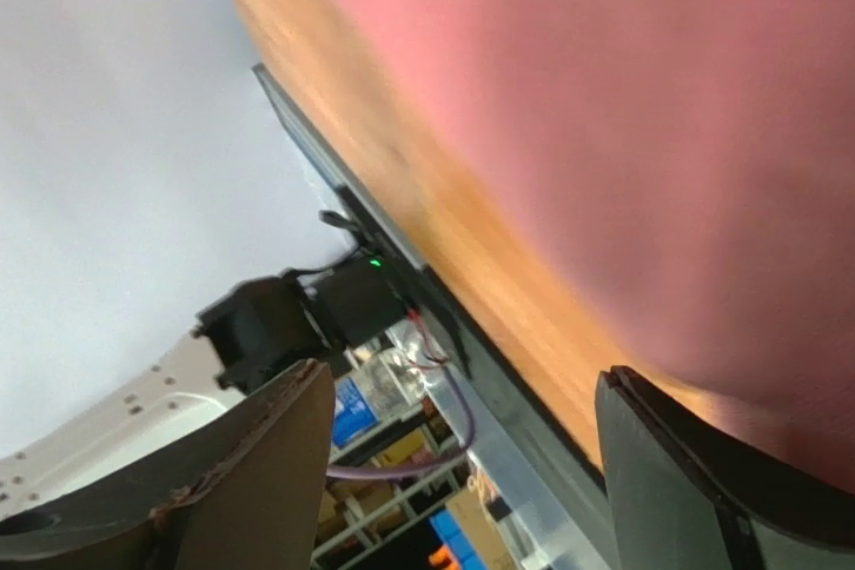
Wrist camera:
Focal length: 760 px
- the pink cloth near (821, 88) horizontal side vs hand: right
